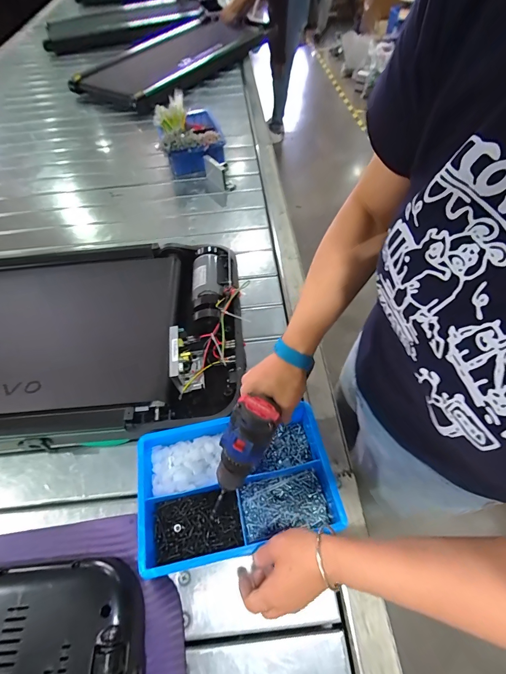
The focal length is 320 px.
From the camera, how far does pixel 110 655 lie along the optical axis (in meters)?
0.370

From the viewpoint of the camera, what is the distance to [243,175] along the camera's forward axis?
43.85 inches

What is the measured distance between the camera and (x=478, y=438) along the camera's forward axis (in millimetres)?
205

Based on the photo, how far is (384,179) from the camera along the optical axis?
336mm

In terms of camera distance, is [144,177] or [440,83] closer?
[440,83]

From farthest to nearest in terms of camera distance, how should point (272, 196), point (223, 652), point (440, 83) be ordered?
1. point (272, 196)
2. point (223, 652)
3. point (440, 83)

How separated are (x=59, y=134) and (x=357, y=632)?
1.828 metres

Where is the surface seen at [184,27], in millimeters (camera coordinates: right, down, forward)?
(-406, -1828, 1894)

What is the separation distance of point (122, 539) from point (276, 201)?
97.3 centimetres

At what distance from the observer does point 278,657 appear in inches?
17.49

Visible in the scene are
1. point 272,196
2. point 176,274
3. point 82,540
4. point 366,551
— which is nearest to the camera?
point 366,551

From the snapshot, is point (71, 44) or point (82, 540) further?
point (71, 44)

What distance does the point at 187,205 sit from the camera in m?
1.050

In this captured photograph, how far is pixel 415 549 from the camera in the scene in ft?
1.027

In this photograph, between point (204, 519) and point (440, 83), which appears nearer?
point (440, 83)

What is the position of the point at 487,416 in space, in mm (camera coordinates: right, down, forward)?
(144, 49, 197)

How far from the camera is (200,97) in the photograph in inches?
58.11

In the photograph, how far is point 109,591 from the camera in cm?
44.0

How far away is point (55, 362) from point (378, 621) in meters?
0.830

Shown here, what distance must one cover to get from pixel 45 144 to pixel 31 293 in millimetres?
895

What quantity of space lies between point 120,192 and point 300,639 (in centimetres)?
124.3

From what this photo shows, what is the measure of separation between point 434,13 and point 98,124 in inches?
66.20

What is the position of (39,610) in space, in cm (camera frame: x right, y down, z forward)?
(-27.3, 34.9, 41.0)
